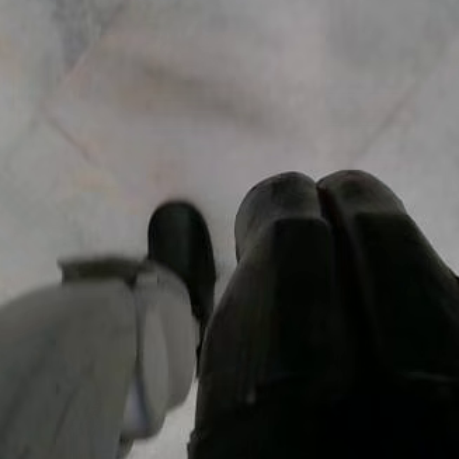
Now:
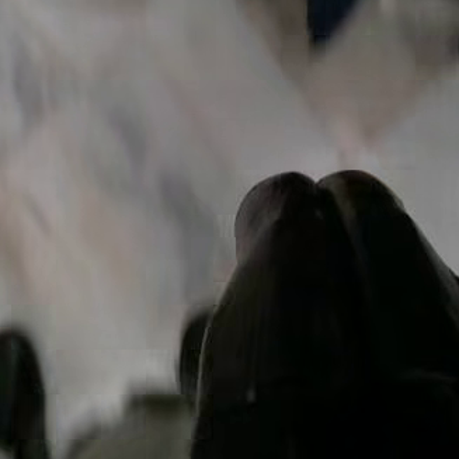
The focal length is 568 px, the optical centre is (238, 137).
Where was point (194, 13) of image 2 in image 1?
out of view
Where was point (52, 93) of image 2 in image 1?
out of view
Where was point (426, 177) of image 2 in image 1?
out of view
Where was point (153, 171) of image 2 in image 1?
out of view
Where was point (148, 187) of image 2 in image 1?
out of view
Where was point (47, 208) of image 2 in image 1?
out of view
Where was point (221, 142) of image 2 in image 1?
out of view
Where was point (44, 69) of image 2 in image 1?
out of view
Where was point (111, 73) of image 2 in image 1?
out of view
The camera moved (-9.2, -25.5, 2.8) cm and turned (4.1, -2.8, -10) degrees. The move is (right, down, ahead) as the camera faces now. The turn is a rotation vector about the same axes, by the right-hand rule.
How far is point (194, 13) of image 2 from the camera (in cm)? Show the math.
Match in image 1: out of view, so can't triangulate
Depth by eye ≈ 70.1 cm
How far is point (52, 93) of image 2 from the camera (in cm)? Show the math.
Match in image 1: out of view, so can't triangulate
Depth by eye ≈ 70.5 cm
